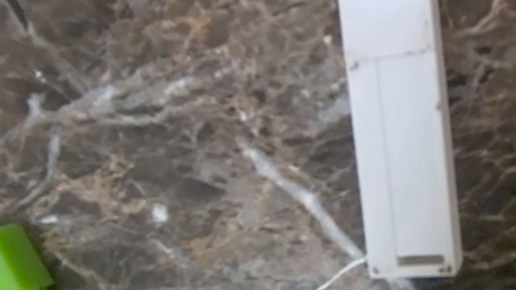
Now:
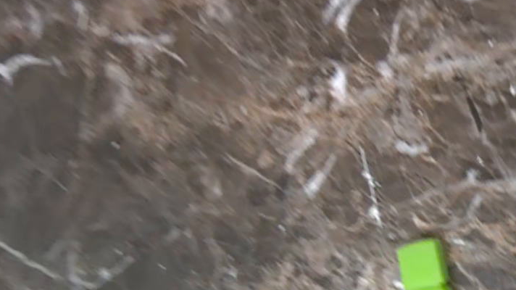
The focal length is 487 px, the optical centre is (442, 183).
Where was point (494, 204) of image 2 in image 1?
[80, 143]
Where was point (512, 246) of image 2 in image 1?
[125, 205]
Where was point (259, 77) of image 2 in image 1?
out of view
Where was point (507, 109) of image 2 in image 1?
out of view
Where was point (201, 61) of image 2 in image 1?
out of view
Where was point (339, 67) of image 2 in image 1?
out of view
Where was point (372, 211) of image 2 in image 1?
out of view
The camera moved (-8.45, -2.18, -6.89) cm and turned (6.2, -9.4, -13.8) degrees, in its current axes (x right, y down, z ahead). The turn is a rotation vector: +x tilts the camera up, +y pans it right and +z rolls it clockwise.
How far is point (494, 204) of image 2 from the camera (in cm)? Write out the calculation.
In image 1: (80, 143)
Lens distortion: small
With the camera's turn undone = (80, 143) rotated by (-6.2, 9.4, 13.8) degrees = (205, 129)
Parallax in x = 205 − 494 = -289 px
Pixels from centre = 205 − 442 = -237 px
Depth = (focal length × move right − pixels from centre × move ahead) / parallax = (487 × (-8.45) − (-237) × (-6.89)) / (-289) = (-4115.15 − 1632.93) / (-289) = -5748.08 / (-289) = 19.9 cm
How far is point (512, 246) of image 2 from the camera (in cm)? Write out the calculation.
In image 1: (125, 205)
Lens distortion: small
With the camera's turn undone = (125, 205) rotated by (-6.2, 9.4, 13.8) degrees = (225, 192)
Parallax in x = 225 − 512 = -287 px
Pixels from centre = 225 − 442 = -217 px
Depth = (focal length × move right − pixels from centre × move ahead) / parallax = (487 × (-8.45) − (-217) × (-6.89)) / (-287) = (-4115.15 − 1495.13) / (-287) = -5610.28 / (-287) = 19.5 cm
